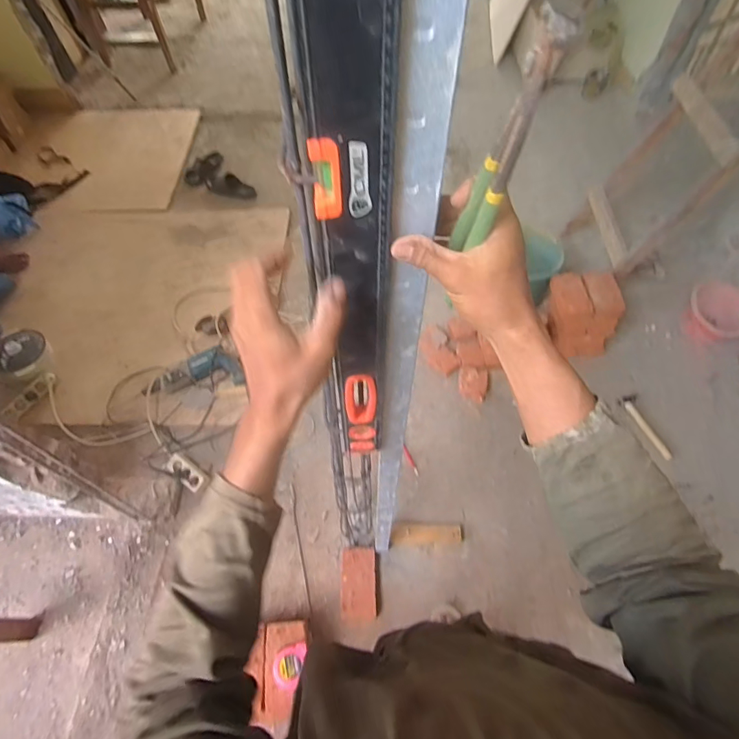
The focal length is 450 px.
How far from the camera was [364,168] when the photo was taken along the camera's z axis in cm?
31.8

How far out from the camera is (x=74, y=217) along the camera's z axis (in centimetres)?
218.5

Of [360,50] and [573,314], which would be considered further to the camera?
[573,314]

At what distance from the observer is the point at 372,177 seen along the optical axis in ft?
1.063

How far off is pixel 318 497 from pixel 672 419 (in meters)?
1.357

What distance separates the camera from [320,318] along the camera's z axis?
364 millimetres

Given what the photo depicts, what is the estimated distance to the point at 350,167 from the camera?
0.317m

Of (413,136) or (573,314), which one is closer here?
(413,136)

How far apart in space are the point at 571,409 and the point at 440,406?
1351 millimetres

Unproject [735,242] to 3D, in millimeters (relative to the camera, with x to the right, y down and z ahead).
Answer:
(1567, -542, 1918)

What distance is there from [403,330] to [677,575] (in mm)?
312

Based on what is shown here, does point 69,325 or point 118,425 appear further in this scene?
point 69,325

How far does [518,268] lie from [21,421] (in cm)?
176.7

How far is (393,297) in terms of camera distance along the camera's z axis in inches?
17.39

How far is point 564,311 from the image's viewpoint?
5.455ft

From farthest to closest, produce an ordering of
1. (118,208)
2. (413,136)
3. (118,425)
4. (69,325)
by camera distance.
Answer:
(118,208) → (69,325) → (118,425) → (413,136)

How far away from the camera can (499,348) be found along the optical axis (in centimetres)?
37.6

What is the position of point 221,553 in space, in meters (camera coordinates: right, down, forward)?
(-0.115, 0.144, 0.349)

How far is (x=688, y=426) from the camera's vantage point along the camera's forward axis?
5.494 feet

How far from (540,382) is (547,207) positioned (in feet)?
7.487

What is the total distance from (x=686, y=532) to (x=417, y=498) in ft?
3.982

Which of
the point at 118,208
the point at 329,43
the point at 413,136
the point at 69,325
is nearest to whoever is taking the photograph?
the point at 329,43

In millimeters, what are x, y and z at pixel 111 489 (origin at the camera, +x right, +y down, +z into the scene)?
(-804, 374, 1395)
